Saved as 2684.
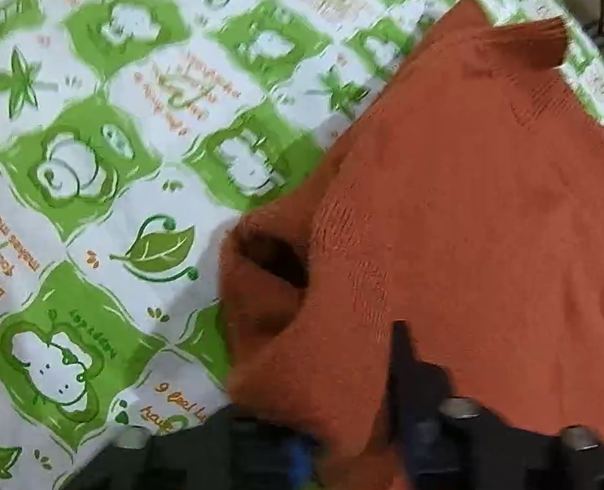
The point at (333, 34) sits 17.2 centimeters from the camera.
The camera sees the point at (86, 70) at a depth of 12.1 centimeters.
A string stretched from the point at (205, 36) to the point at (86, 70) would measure 5.1 centimeters.
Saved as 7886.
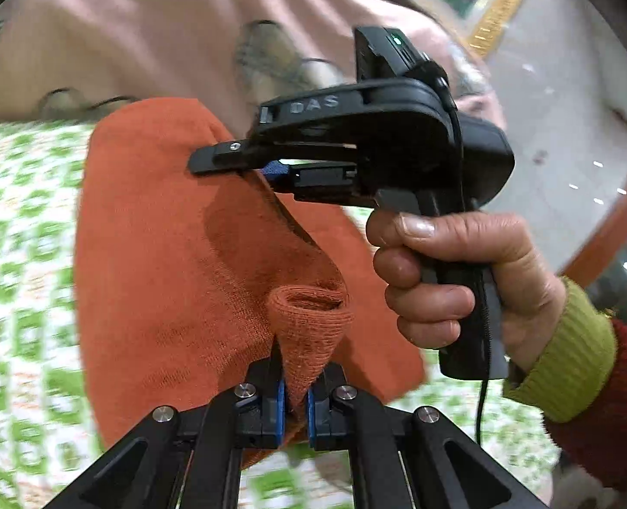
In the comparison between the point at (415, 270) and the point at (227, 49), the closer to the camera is the point at (415, 270).
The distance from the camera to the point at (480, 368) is 9.7 centimeters.
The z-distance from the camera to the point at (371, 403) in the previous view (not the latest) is 8.8 centimeters.
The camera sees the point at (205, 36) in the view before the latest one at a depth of 14.6 centimeters.
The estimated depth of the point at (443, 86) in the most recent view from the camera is 8.9 centimeters.
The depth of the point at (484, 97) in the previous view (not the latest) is 18.1 centimeters.
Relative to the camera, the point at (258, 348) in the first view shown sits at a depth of 11.7 centimeters.
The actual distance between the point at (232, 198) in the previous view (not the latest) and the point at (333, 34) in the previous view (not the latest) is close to 9.9 centimeters.
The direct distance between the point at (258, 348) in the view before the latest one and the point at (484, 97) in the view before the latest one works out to 16.4 centimeters.
